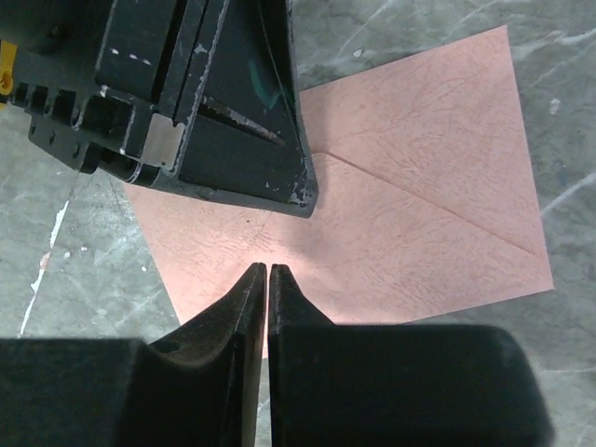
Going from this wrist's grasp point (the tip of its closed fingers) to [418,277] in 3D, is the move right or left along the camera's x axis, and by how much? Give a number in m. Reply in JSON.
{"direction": "right", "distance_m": 0.063}

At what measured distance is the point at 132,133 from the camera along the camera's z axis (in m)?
0.082

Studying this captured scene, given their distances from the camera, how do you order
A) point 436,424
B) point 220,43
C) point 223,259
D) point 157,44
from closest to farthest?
point 436,424 < point 157,44 < point 220,43 < point 223,259

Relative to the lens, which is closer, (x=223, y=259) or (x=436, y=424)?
(x=436, y=424)

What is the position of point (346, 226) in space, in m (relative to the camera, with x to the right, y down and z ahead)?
(0.021, 0.001, 0.173)

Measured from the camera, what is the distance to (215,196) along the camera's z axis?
11.3cm

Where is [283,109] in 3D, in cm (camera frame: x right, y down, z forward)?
(-0.5, -3.8, 13.4)

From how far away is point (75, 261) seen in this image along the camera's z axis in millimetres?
184

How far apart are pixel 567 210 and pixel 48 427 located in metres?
0.195

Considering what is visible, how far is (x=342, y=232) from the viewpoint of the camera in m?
0.174

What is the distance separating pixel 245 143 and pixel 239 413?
0.079 meters

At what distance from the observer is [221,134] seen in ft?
0.383

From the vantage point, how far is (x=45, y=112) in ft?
0.309

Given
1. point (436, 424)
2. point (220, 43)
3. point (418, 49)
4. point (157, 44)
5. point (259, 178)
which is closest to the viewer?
point (436, 424)

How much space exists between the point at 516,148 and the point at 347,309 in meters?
0.097

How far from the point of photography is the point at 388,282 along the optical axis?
0.591ft

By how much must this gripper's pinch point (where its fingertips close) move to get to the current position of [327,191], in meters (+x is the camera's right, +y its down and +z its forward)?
(0.023, -0.031, 0.020)

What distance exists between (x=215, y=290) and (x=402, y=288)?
0.084 m

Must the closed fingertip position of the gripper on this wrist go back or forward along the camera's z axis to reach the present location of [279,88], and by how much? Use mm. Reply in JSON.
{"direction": "back", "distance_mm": 19}

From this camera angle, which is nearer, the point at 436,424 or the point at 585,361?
the point at 436,424

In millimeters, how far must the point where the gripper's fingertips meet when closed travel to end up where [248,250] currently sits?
31

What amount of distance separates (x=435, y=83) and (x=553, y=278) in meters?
0.101

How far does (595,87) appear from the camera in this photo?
15.8 centimetres

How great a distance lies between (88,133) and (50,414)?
0.213 feet

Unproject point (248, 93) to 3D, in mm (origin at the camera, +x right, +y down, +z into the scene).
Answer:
(-15, -39, 120)

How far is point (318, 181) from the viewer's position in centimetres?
16.8

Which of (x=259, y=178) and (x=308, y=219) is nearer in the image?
(x=259, y=178)
